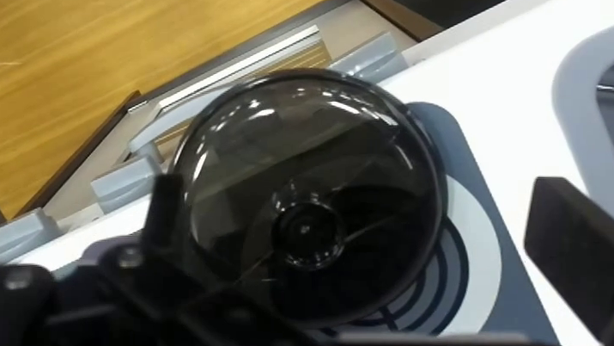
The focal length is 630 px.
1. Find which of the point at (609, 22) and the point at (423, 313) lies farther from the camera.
point at (423, 313)
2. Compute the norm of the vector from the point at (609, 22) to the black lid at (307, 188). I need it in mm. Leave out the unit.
138
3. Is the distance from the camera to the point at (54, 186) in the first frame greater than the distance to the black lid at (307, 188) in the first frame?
Yes.
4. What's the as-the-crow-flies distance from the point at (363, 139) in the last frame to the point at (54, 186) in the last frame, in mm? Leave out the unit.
306
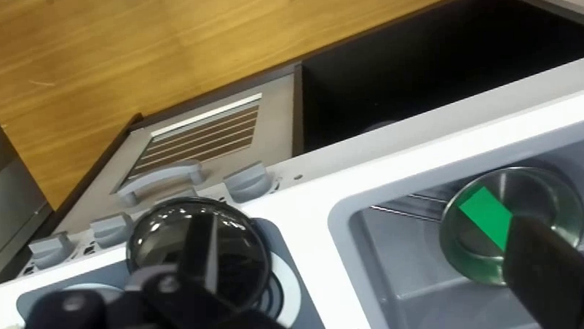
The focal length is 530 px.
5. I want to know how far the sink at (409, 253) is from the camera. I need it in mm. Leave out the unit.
527
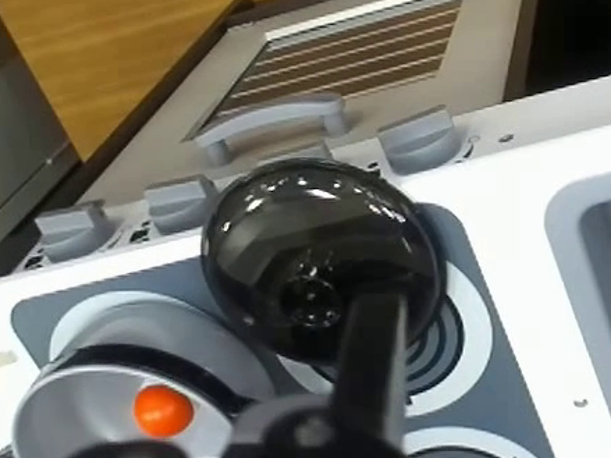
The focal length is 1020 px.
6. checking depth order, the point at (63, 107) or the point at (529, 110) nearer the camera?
point at (529, 110)
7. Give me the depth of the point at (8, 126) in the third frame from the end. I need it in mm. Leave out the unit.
802
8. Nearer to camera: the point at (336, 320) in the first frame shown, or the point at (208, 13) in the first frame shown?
point at (336, 320) in the first frame shown
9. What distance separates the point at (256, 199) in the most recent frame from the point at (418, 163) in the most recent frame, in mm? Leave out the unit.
79
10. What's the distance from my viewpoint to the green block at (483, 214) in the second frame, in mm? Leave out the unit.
484
